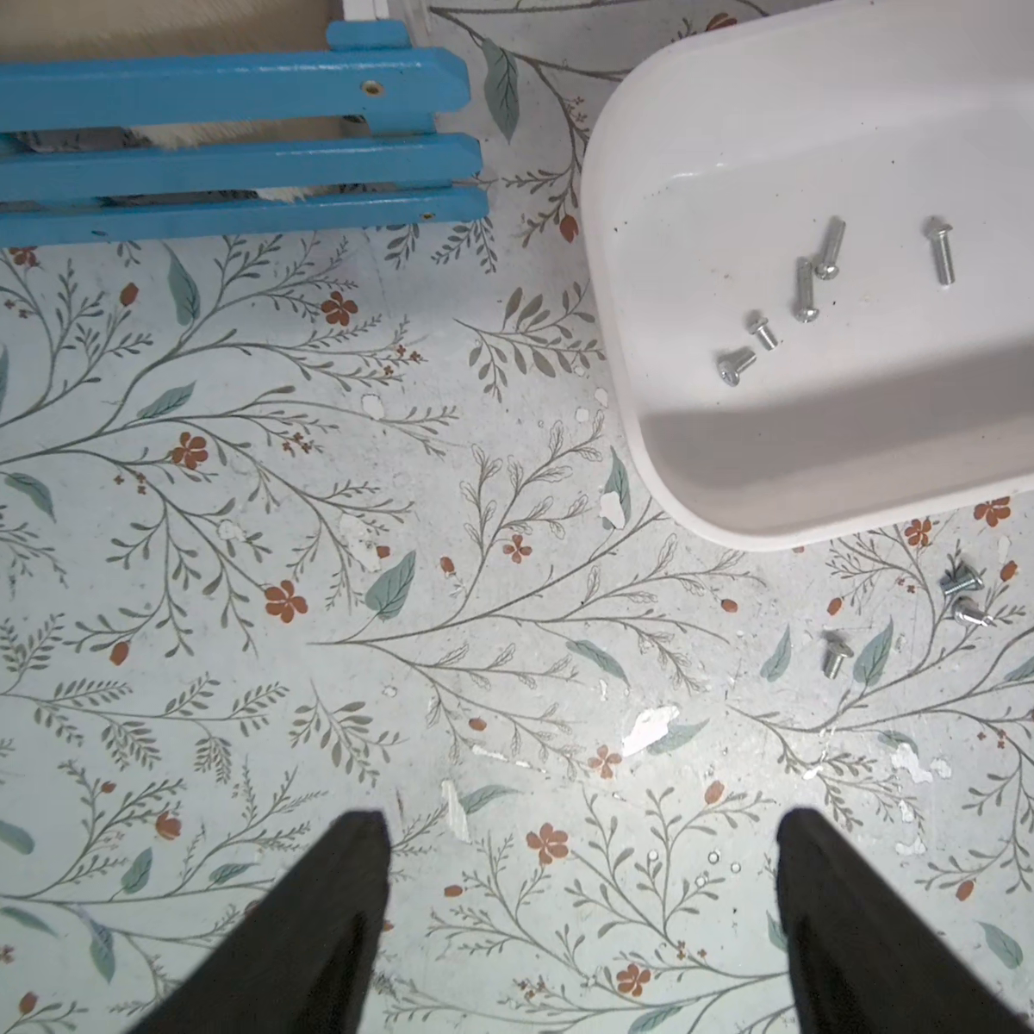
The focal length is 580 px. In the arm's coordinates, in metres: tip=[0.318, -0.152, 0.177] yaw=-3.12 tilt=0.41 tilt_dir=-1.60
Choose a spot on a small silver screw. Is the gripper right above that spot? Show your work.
Small silver screw: at (834, 227)
Where the gripper would land: (587, 603)
Gap right in the image: about 0.107 m
Gap up in the image: about 0.157 m
Image right, in the arm's axes = (cos(yaw), sin(yaw)) = (cos(-3.12), sin(-3.12)) = (-1.000, -0.022)
Image up, in the arm's axes = (-sin(yaw), cos(yaw)) = (0.022, -1.000)
Move = gap right * image right + gap up * image up = 0.107 * (-1.000, -0.022) + 0.157 * (0.022, -1.000) = (-0.104, -0.159) m
Target = tip + move = (0.318, -0.152) + (-0.104, -0.159) = (0.214, -0.311) m
Length of the move = sqrt((-0.104)^2 + (-0.159)^2) = 0.190 m
Lined up (within 0.02 m)? 0.190 >= 0.02, so no
